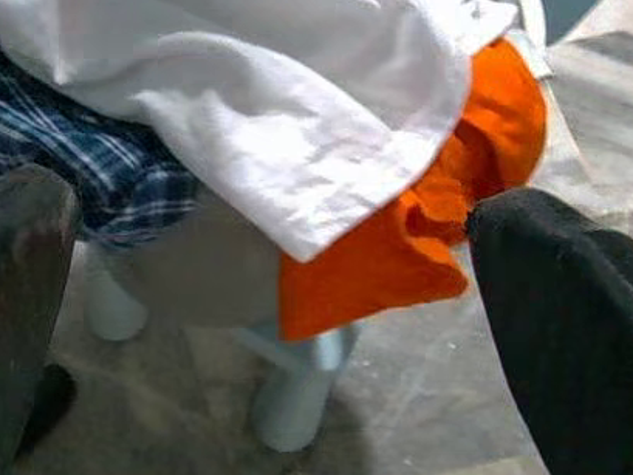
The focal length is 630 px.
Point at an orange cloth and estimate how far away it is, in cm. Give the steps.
Position in the image: (392, 262)
Edges: (311, 336), (542, 98)
Apparent size = sqrt((542 - 311)^2 + (336 - 98)^2) = 332 px
Actual size ≈ 16.5 cm
Distance from the camera = focal length * actual size / apparent size = 630 * 16.5 / 332 = 31.3 cm
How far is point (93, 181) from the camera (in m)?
0.27
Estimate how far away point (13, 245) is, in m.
0.07
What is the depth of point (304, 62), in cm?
26.7
